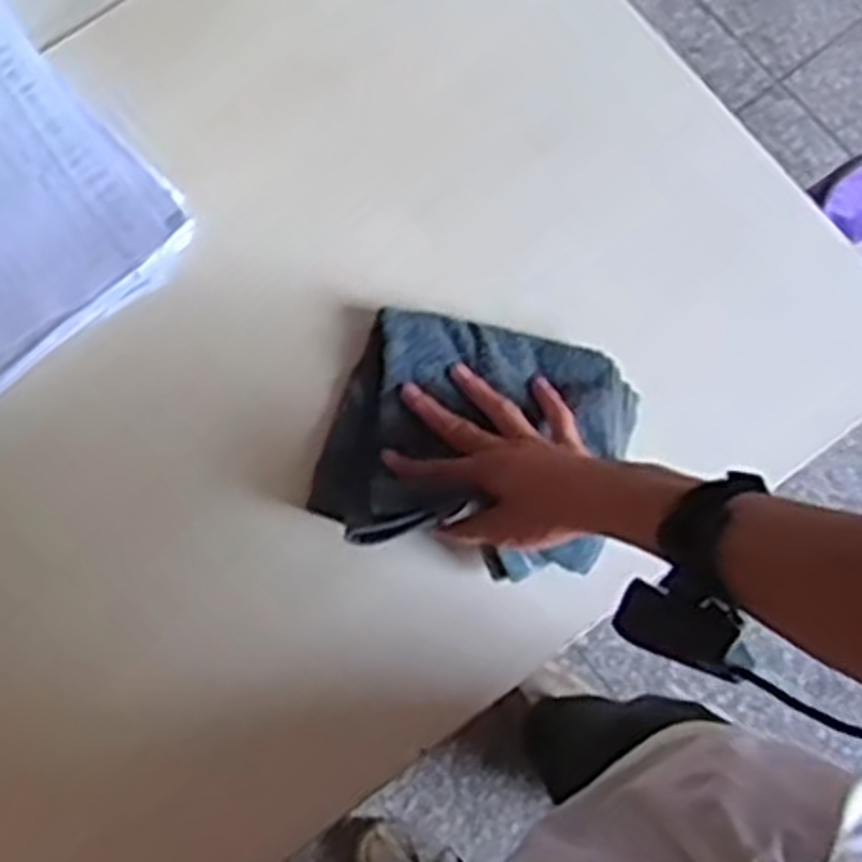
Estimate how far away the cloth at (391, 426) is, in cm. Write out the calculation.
Endpoints: (314, 469), (604, 541)
True span ≈ 20.0 cm
Span in pixels = √((604 − 314)² + (541 − 469)²) = 299 px
Focal length ≈ 1140 px
Depth = focal length × true span ÷ span in pixels = 1140 × 20.0 ÷ 299 = 76.3 cm
